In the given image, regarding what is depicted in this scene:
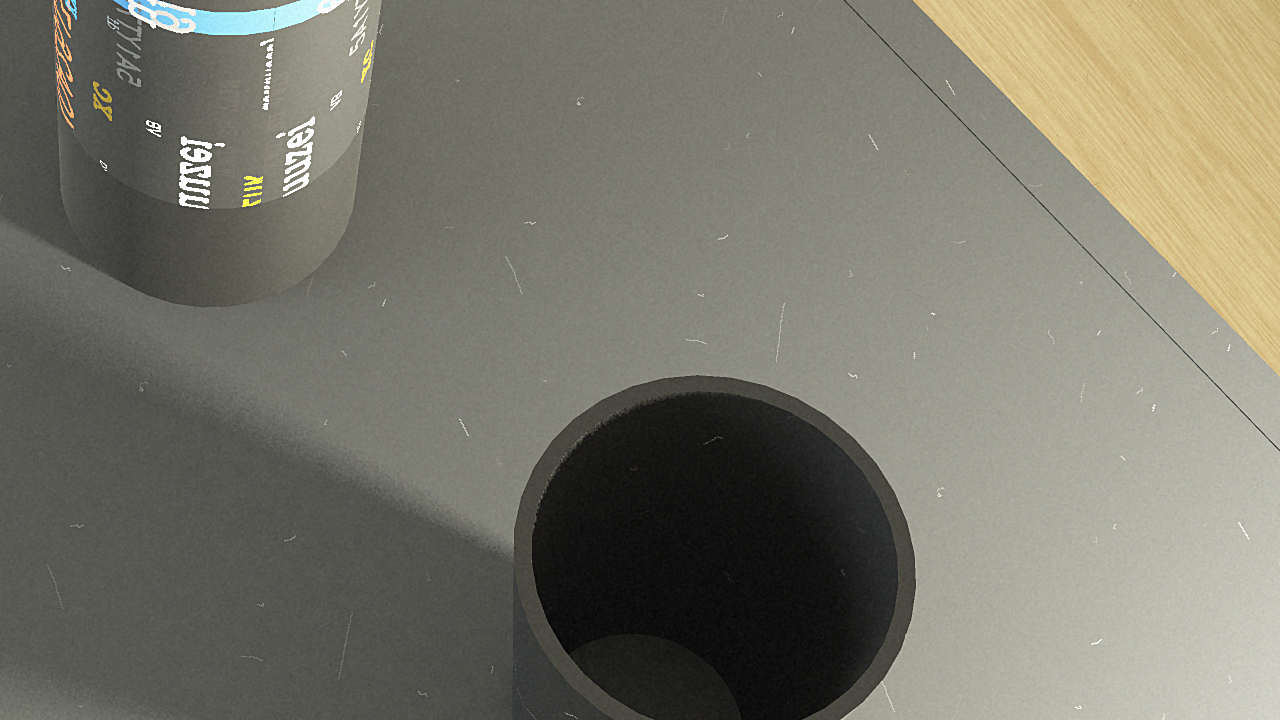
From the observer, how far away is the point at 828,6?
0.648 metres

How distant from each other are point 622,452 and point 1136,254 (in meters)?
0.168

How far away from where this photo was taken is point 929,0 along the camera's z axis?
1.959 meters

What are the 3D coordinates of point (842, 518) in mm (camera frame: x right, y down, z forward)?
(35, 27, 507)

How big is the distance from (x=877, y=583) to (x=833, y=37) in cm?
18.2

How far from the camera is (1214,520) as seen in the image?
0.604 metres

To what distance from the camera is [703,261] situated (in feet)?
2.013

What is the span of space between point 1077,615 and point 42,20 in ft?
0.807

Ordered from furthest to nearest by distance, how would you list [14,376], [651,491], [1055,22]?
[1055,22], [14,376], [651,491]

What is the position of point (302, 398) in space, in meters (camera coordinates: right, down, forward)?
(-0.067, 0.008, 0.585)

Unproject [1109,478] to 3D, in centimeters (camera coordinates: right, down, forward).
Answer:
(9.6, 2.4, 60.5)

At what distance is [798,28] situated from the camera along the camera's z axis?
2.113ft

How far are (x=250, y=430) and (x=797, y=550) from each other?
0.395ft

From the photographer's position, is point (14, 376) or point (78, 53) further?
point (14, 376)

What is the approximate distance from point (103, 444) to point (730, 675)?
130mm

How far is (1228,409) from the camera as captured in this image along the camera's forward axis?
2.024 ft

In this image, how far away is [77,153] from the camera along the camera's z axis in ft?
1.848

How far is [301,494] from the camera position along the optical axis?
22.68 inches

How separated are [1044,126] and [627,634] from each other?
1.400m

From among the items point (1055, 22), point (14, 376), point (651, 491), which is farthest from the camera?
point (1055, 22)

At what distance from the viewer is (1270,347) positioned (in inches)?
73.89

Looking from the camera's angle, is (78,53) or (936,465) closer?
(78,53)
